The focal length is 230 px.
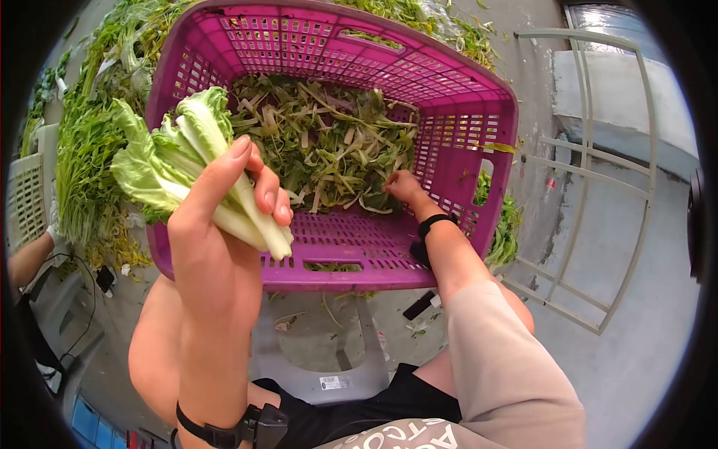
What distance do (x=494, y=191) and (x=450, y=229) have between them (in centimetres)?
13.9

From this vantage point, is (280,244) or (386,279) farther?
(386,279)

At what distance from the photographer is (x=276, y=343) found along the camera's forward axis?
1.682 feet

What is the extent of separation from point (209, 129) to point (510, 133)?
1.580 ft

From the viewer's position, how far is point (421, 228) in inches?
17.23

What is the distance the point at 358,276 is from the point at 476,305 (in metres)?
0.193

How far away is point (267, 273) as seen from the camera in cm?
33.4

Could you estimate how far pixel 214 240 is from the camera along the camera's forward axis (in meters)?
0.110

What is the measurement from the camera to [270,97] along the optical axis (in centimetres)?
52.0

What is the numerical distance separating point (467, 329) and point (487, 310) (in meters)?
0.035

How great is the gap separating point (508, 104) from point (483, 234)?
0.909 ft

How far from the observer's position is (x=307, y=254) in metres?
0.424

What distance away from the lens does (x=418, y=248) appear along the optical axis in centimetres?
47.9

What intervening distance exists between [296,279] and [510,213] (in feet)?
3.089

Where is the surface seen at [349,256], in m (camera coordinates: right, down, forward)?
(-0.014, 0.060, 0.443)

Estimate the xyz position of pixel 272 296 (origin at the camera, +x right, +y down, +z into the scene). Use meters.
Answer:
(-0.292, 0.248, 0.741)

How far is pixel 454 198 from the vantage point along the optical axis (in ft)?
1.711

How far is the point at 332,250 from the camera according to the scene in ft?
1.495

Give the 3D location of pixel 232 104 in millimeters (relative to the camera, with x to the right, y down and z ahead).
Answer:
(-325, -318, 477)
